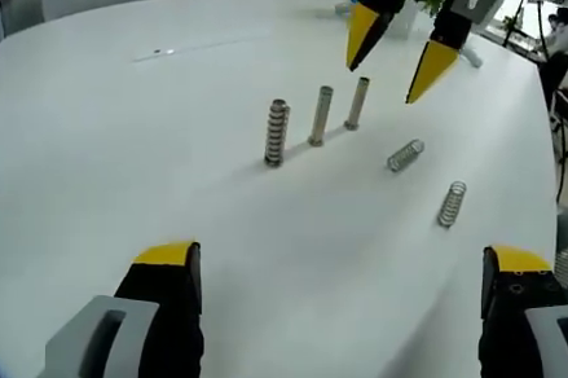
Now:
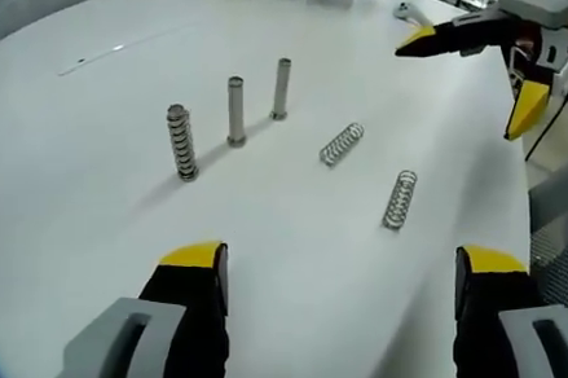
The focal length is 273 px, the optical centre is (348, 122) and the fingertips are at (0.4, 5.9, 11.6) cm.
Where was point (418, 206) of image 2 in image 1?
[465, 212]
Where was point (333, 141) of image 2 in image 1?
[398, 152]
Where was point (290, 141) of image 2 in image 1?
[360, 148]
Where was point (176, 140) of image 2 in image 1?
[272, 129]
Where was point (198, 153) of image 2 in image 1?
[286, 145]
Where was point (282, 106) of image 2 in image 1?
[356, 118]
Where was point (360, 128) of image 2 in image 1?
[421, 144]
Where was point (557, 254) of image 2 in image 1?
out of view
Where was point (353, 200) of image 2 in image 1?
[413, 201]
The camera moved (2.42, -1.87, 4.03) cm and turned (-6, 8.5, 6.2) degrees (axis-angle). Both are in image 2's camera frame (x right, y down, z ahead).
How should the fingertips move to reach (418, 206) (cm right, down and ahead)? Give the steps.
Match in image 1: (465, 212)
Lens distortion: too large to triangulate
Estimated depth ≈ 20.4 cm
Right of the camera ≈ 5.5 cm
Down from the camera ≈ 6.7 cm
Offset = (right, down, depth) - fingertips = (5.5, 6.7, 20.4) - (0.4, 5.9, 11.6) = (5.1, 0.8, 8.8) cm
Between the fingers? no
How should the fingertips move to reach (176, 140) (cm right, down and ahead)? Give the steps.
Match in image 1: (272, 129)
Lens distortion: too large to triangulate
Estimated depth ≈ 15.0 cm
Right of the camera ≈ -11.0 cm
Down from the camera ≈ 1.1 cm
Offset = (right, down, depth) - fingertips = (-11.0, 1.1, 15.0) - (0.4, 5.9, 11.6) = (-11.4, -4.8, 3.4) cm
Between the fingers? no
